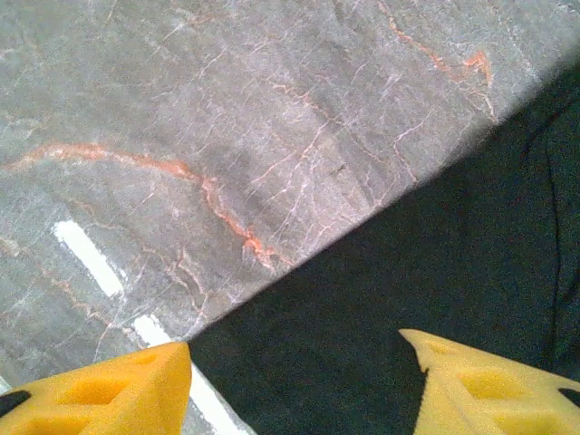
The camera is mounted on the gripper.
camera-to-point column 490, row 140 distance: 190 millimetres
proximity winner point column 18, row 215 vs point column 518, row 203: Point column 18, row 215
dist point column 518, row 203 to point column 18, row 215: 251 millimetres
viewer distance to point column 483, row 106: 187 millimetres
point column 490, row 140 to point column 320, row 127 dist: 95 millimetres
